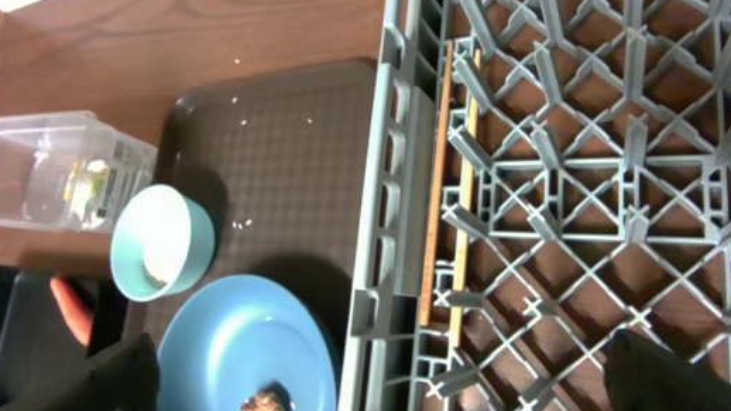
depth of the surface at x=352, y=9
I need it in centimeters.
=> 48.5 cm
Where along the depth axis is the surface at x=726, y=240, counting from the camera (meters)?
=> 0.268 m
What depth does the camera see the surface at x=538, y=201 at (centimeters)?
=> 33.9 cm
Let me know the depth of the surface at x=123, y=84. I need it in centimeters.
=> 65.7 cm
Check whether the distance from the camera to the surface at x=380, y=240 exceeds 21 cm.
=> yes
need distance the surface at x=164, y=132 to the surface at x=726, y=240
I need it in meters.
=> 0.564 m
